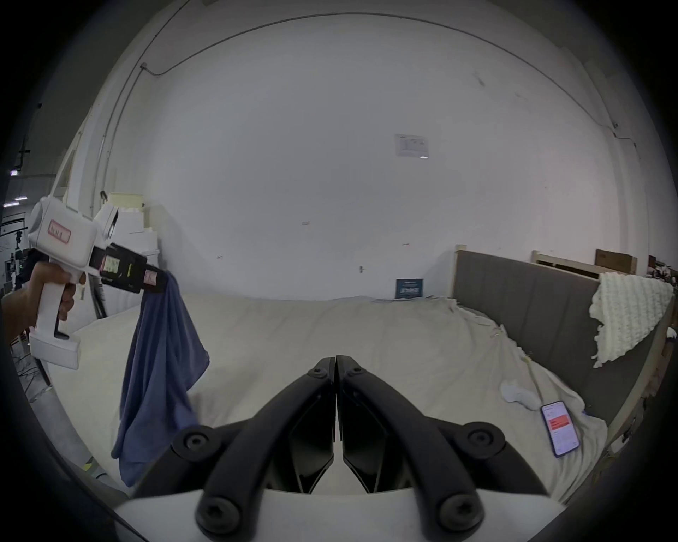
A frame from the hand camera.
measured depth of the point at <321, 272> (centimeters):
124.0
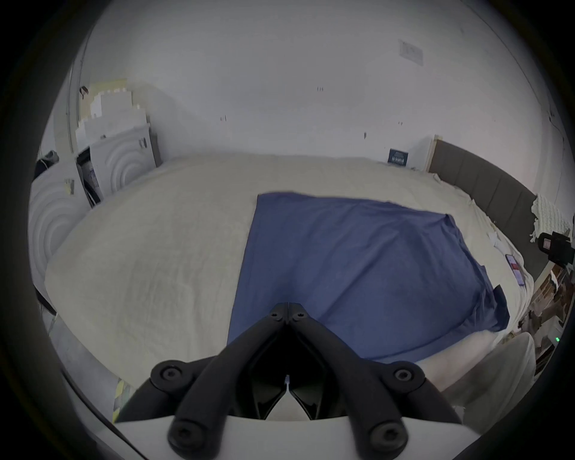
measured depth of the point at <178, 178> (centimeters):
65.3
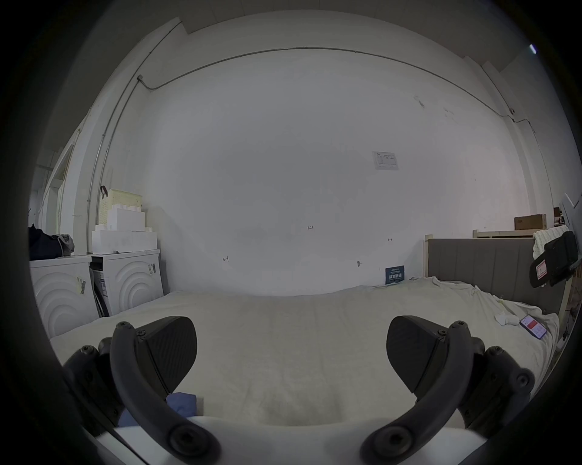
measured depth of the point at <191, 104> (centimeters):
132.2
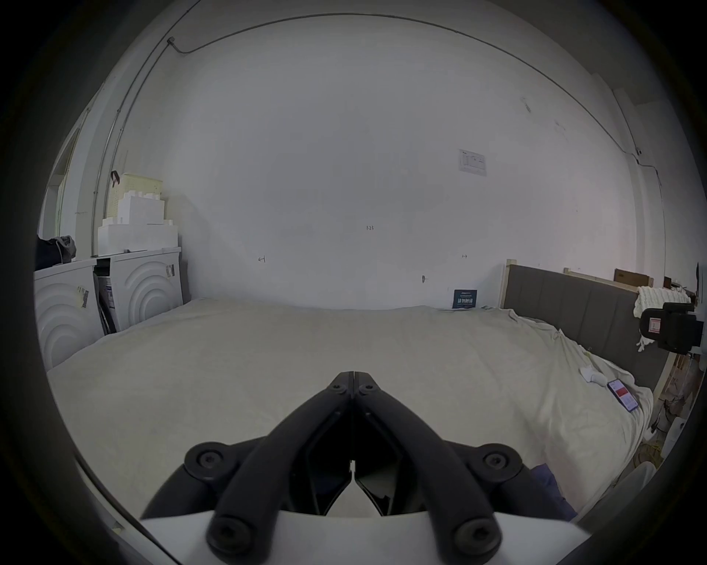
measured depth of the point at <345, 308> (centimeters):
124.1
